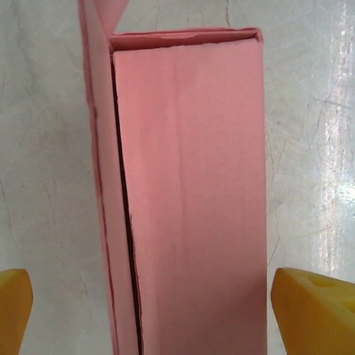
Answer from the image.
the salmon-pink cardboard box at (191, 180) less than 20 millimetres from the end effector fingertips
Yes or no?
No
